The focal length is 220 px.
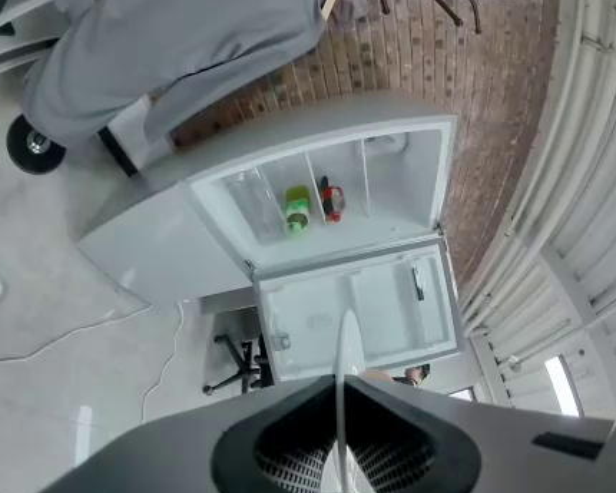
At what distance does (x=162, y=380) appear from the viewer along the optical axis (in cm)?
90.5

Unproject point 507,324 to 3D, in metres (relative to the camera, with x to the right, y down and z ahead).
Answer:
(2.511, 0.947, 1.936)

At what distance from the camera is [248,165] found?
1.980ft

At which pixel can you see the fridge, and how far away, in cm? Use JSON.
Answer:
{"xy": [333, 198], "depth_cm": 90.8}

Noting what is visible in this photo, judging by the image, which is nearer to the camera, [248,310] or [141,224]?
[141,224]

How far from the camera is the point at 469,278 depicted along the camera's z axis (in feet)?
7.061

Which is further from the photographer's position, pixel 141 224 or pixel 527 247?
pixel 527 247

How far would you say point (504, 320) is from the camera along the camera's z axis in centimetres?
200.0

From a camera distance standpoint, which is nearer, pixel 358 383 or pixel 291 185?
pixel 358 383

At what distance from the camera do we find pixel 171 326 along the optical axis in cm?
110.4

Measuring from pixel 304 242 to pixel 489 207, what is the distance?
5.082ft

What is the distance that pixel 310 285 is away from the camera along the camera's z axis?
826 millimetres

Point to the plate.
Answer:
(345, 360)

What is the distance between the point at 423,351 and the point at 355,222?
1.974 ft

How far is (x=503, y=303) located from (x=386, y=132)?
2.644 m

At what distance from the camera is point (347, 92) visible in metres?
0.909

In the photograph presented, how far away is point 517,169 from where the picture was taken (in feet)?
3.667

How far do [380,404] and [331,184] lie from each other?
3.705 ft

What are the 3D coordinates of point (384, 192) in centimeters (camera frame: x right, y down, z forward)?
(36.9, -27.0, 101.0)
